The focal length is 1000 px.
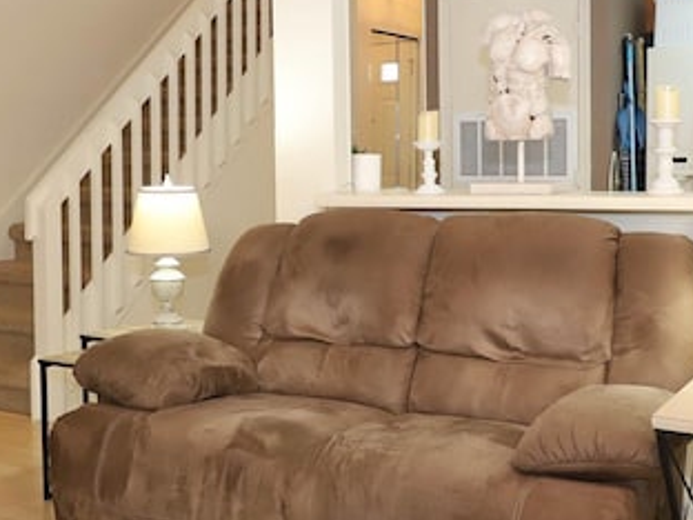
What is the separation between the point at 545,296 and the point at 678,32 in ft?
9.92

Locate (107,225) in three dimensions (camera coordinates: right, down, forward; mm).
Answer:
(-1359, -199, 5695)

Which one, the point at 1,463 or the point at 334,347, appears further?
the point at 1,463

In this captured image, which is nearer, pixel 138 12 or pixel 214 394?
pixel 214 394

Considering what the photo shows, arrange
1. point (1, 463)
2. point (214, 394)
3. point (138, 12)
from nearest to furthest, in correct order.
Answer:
point (214, 394), point (1, 463), point (138, 12)

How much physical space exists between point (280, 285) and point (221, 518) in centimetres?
97

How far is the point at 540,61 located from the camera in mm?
3550

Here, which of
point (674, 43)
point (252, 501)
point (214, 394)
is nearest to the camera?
point (252, 501)

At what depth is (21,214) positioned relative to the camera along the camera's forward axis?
232 inches

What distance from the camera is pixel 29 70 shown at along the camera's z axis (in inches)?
230

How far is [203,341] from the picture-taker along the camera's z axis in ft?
10.5

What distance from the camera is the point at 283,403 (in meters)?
3.04

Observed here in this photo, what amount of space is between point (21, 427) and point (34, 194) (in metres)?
1.06

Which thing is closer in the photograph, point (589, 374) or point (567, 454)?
point (567, 454)

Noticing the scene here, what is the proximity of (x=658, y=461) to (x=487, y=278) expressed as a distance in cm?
96

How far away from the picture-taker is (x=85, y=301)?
4.78m

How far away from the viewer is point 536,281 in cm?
296

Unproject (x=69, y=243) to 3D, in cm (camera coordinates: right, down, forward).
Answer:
(-132, -8, 479)

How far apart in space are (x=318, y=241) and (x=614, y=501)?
4.96 ft

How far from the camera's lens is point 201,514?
272 cm

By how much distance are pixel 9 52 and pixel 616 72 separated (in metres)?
3.48

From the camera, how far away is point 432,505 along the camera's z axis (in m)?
2.36

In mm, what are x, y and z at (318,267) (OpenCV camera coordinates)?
(-93, 24, 3359)
